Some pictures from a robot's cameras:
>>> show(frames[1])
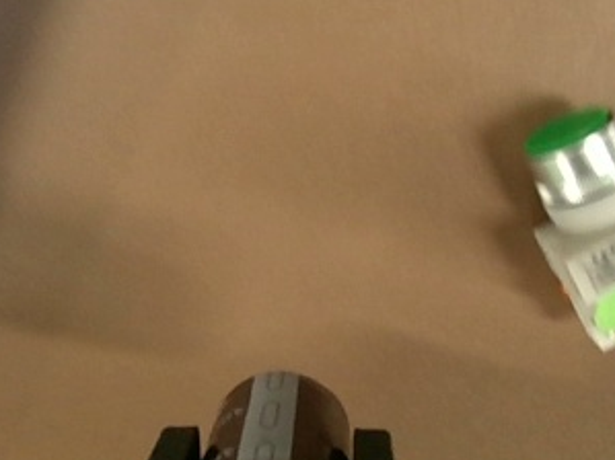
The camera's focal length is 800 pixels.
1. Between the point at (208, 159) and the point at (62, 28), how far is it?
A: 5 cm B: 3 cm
A
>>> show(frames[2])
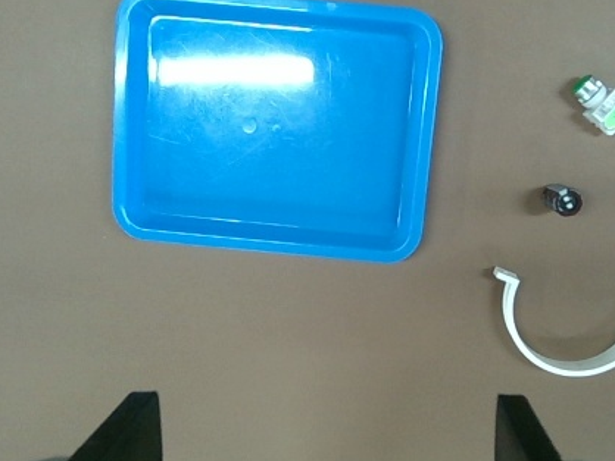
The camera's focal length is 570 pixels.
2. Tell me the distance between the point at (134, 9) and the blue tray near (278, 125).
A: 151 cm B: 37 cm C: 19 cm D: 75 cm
C
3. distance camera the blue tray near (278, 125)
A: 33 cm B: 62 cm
B
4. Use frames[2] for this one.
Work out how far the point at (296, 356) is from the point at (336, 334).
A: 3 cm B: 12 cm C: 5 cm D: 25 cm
C
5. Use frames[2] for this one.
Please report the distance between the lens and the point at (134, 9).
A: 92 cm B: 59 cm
B
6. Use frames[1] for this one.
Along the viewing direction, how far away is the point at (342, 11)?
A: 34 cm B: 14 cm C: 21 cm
C
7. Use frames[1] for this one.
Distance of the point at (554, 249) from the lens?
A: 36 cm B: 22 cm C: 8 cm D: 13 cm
B
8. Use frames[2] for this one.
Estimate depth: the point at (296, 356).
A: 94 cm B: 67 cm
B
